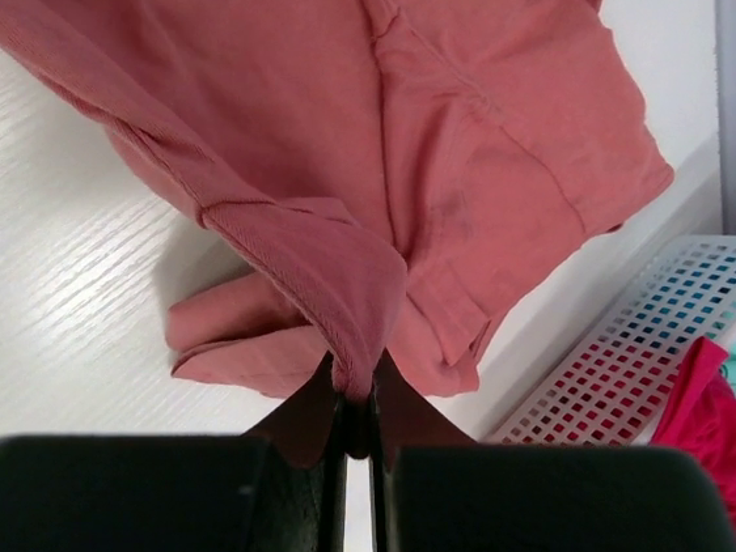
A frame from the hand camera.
**Out of the spot at pixel (588, 302) and the spot at pixel (144, 321), which is closer in? Answer in JSON.**
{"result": "spot at pixel (144, 321)"}

**how far is it the spot at pixel (144, 321) to the spot at pixel (464, 355)
I need it in centimeters. Answer in JSON.**
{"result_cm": 19.4}

**If you measured from the camera, would the spot at pixel (385, 119) or the spot at pixel (464, 355) be closer? Answer in JSON.**
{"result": "spot at pixel (385, 119)"}

**The spot at pixel (707, 41) — depth? I need it in centimeters. Answer in JSON.**
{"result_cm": 38.4}

**What's the range from the camera to the spot at pixel (305, 431)? I need it in centimeters. Answer in JSON.**
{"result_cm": 7.8}

**Estimate the distance that separates the spot at pixel (189, 268) and the spot at pixel (305, 431). I need it in centimeters. Answer in JSON.**
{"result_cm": 17.5}

